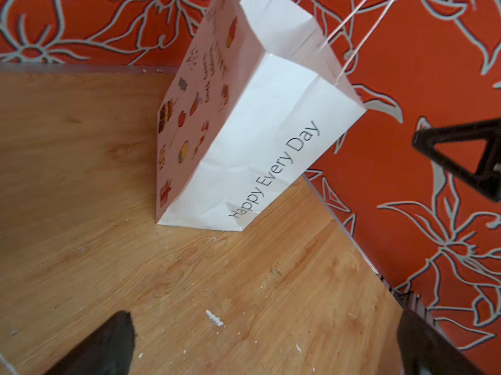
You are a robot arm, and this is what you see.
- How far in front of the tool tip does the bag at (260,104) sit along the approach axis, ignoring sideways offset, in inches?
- about 7.6 in
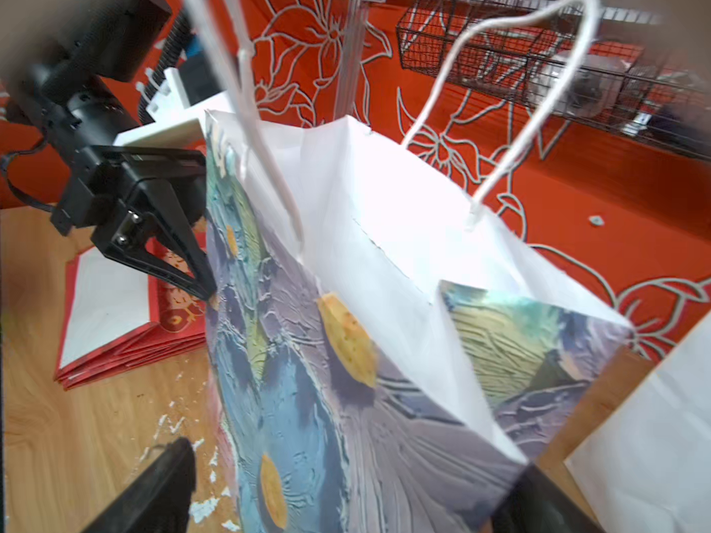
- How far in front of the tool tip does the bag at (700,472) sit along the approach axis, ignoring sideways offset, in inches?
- about 4.0 in
